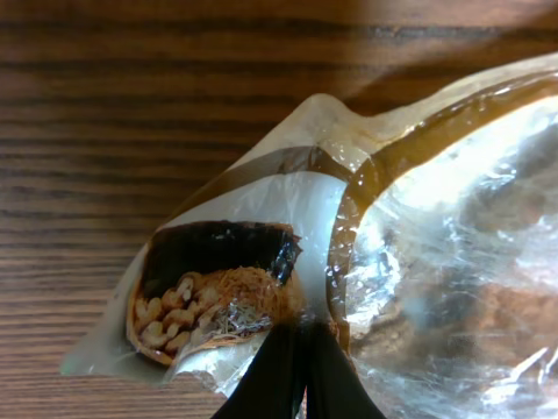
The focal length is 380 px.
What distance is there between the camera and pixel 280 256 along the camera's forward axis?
7.4 centimetres

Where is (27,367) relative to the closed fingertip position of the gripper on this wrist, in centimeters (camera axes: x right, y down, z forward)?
(-7.0, 0.8, 0.7)

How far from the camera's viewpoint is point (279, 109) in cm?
6.4

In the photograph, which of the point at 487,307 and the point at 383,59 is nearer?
the point at 383,59

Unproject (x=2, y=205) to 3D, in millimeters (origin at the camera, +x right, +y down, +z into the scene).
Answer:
(-54, -1, 75)

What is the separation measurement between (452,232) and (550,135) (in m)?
0.023

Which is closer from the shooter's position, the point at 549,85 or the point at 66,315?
the point at 549,85

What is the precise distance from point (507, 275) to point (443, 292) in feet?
0.045

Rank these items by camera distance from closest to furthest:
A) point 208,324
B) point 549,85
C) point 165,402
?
1. point 549,85
2. point 208,324
3. point 165,402

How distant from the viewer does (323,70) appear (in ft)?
0.200

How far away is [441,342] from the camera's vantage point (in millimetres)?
87

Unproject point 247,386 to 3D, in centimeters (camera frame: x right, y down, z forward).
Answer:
(-0.5, 3.0, 6.3)

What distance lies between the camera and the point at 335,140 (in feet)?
0.212

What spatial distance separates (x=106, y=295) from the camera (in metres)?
0.088

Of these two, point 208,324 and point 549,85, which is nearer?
point 549,85

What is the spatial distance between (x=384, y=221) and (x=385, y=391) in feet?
0.162

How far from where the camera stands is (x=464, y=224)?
0.072 metres

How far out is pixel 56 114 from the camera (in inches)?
2.57

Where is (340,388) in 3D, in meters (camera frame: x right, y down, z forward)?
(0.010, 0.030, 0.062)

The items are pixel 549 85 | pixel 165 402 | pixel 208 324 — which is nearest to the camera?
pixel 549 85

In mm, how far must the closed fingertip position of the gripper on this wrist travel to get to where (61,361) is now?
61

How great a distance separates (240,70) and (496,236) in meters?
0.058

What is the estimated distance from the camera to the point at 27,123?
6.6 centimetres

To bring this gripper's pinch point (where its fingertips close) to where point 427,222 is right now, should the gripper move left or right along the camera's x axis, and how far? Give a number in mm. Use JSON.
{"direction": "right", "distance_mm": 26}

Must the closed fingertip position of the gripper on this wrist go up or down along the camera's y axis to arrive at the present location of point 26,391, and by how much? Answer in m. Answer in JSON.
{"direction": "down", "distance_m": 0.017}

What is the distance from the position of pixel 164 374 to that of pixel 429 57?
8.5cm

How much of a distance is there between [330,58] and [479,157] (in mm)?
31
